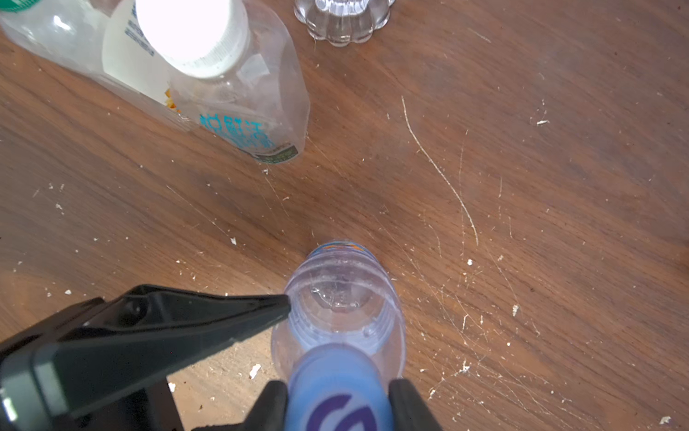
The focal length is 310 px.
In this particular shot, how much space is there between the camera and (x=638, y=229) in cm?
31.4

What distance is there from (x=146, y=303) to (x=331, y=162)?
0.649ft

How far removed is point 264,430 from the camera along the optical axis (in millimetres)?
69

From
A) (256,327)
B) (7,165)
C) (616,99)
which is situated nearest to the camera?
(256,327)

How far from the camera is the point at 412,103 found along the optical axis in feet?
0.985

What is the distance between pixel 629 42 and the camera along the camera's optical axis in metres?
0.318

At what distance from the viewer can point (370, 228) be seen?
29.4 cm

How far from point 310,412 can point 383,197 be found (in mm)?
230

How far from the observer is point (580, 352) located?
0.307 metres

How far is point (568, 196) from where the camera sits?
309 mm

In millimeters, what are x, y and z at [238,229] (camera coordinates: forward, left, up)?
(284, 99, -13)

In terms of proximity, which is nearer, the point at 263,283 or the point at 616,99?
the point at 263,283

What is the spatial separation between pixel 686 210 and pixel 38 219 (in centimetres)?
61.4

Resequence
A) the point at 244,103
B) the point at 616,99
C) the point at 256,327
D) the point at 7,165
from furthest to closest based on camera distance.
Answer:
the point at 616,99, the point at 7,165, the point at 244,103, the point at 256,327

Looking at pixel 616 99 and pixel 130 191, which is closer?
pixel 130 191

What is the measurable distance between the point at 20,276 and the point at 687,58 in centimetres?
66.3

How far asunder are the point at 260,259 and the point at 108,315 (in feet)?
0.576

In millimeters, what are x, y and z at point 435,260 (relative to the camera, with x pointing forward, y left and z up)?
(298, -85, -40)

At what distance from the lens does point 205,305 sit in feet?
0.440

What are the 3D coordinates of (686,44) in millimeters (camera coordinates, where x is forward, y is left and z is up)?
(322, -329, 155)

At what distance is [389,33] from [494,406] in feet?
1.131

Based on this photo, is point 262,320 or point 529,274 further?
point 529,274

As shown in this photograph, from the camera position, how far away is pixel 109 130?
10.86 inches
